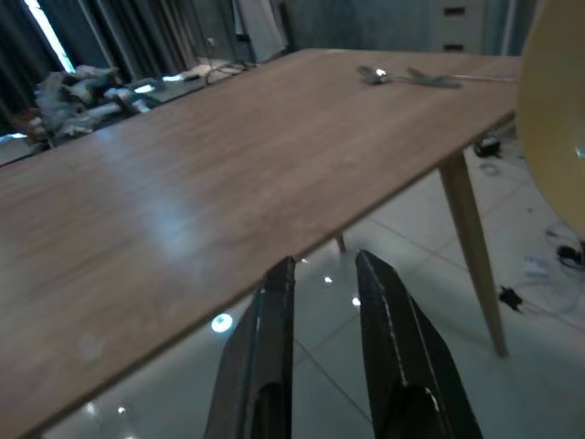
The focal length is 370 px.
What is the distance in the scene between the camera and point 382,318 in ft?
0.259

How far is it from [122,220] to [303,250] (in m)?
0.228

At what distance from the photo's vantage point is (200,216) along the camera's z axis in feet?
1.261

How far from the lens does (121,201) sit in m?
0.455

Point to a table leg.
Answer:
(471, 247)

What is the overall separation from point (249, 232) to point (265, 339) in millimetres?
271

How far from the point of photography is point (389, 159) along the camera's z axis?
1.269ft

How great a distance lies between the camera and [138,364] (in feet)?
0.845

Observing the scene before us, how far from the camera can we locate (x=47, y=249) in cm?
40.3

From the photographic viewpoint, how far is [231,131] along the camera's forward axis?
0.560 meters

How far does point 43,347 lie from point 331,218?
25.0 centimetres

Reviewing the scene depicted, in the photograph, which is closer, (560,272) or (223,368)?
(223,368)

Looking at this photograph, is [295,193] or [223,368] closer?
[223,368]

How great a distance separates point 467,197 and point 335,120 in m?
0.255

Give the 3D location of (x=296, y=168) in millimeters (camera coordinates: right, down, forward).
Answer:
(1, -57, 416)

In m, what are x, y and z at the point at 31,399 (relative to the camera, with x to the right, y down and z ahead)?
(-0.177, 0.120, 0.251)

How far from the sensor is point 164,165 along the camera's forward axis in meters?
0.510

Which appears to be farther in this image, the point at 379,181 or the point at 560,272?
the point at 560,272
